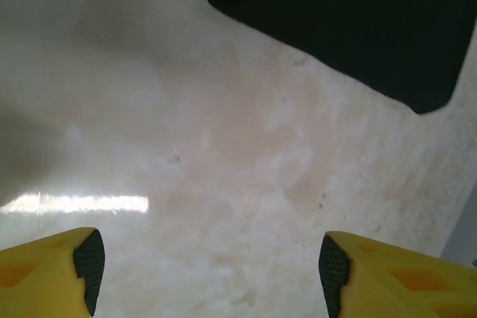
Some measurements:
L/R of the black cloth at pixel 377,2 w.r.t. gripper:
right
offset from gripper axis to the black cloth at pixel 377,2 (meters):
0.09 to the right, then 0.06 up
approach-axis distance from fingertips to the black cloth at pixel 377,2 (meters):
0.13
